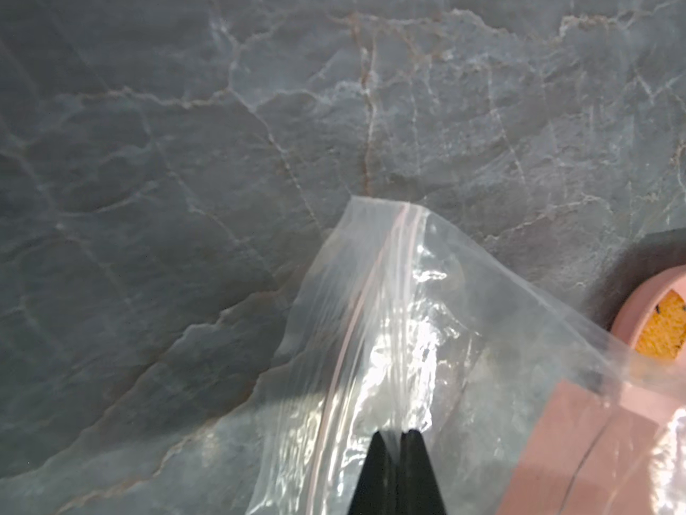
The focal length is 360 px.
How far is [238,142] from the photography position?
3.38 inches

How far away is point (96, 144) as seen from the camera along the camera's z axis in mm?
80

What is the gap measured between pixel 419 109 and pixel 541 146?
0.047 metres

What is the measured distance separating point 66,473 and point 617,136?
188 millimetres

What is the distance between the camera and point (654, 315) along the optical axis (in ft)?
0.434

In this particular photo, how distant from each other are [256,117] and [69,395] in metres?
0.072

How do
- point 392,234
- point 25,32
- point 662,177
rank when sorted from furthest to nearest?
1. point 662,177
2. point 392,234
3. point 25,32

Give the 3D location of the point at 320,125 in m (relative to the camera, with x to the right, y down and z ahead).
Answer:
(-0.005, -0.031, 0.090)

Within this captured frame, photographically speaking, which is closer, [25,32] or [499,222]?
[25,32]

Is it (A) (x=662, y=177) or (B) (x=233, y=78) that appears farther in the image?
(A) (x=662, y=177)

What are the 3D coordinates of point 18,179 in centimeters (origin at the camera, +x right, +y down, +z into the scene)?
(-6.1, -1.4, 7.8)

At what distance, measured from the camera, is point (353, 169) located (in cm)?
9.4

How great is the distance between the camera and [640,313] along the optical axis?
127 millimetres

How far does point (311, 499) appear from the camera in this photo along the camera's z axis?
0.111 meters

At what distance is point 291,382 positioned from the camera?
0.104 metres

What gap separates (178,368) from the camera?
3.72 inches

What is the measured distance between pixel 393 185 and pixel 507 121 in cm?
4.2

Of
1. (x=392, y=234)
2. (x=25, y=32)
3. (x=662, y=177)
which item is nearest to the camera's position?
(x=25, y=32)

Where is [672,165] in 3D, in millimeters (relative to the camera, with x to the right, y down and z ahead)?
(138, -36, 129)

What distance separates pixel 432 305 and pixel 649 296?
0.097 meters

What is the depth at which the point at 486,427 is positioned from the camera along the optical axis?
13.1cm

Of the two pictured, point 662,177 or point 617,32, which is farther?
point 662,177

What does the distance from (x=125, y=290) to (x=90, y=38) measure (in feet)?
0.156
